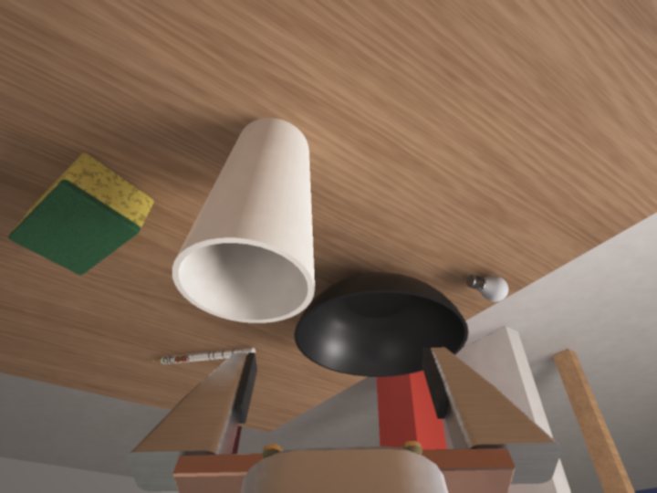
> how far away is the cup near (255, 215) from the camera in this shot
The depth is 0.176 m.
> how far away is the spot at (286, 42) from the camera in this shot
The depth is 0.214 m.
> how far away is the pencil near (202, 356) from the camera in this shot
The depth is 0.482 m.
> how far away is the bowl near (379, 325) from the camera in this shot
The depth is 0.417 m.
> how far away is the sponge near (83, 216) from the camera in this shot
The depth is 0.268 m.
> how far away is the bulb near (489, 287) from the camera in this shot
The depth is 0.343 m.
